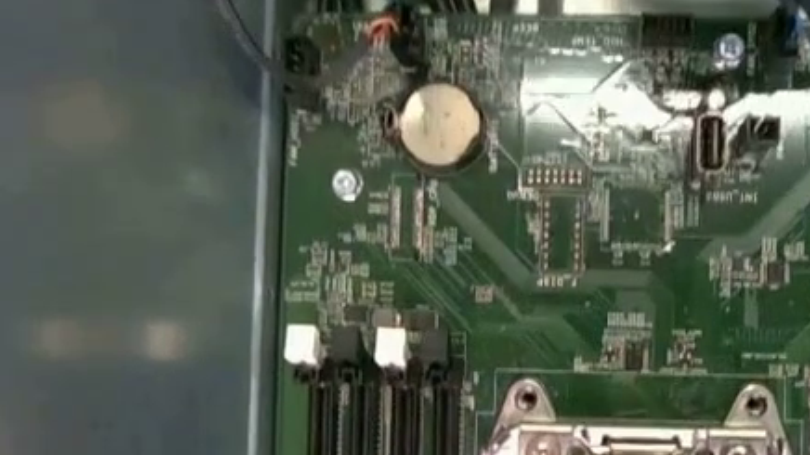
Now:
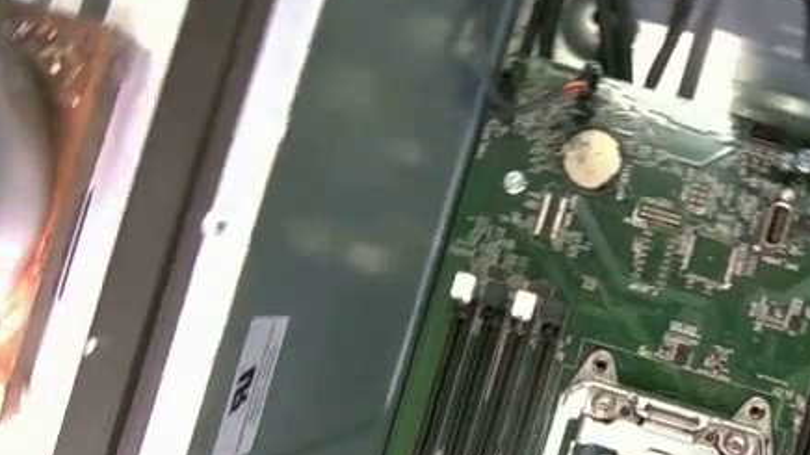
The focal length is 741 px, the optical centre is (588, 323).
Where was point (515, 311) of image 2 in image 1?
[381, 358]
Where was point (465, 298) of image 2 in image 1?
[309, 359]
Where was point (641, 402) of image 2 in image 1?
[595, 435]
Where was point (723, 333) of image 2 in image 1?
[681, 311]
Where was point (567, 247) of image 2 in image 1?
[441, 253]
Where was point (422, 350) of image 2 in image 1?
[283, 443]
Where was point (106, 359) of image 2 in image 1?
out of view
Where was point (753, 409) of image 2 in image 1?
[749, 403]
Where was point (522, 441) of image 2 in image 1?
out of view
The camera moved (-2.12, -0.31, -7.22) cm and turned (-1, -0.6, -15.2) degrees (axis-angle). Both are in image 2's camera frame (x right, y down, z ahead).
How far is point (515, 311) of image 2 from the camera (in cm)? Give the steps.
In image 1: (381, 358)
Lens distortion: small
With the camera's turn undone = (381, 358) rotated by (1, 0.6, 15.2) degrees = (389, 291)
Disparity in x = 389 − 515 = -126 px
Pixels from centre = 389 − 588 = -199 px
Depth = (focal length × move right − pixels from centre × move ahead) ÷ disparity = (741 × (-2.12) − (-199) × (-7.22)) ÷ (-126) = (-1570.92 − 1436.78) ÷ (-126) = -3007.7 ÷ (-126) = 23.9 cm
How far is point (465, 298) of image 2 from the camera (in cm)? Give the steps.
In image 1: (309, 359)
Lens distortion: small
With the camera's turn undone = (309, 359) rotated by (1, 0.6, 15.2) degrees = (320, 273)
Disparity in x = 320 − 465 = -145 px
Pixels from centre = 320 − 588 = -268 px
Depth = (focal length × move right − pixels from centre × move ahead) ÷ disparity = (741 × (-2.12) − (-268) × (-7.22)) ÷ (-145) = (-1570.92 − 1934.96) ÷ (-145) = -3505.88 ÷ (-145) = 24.2 cm
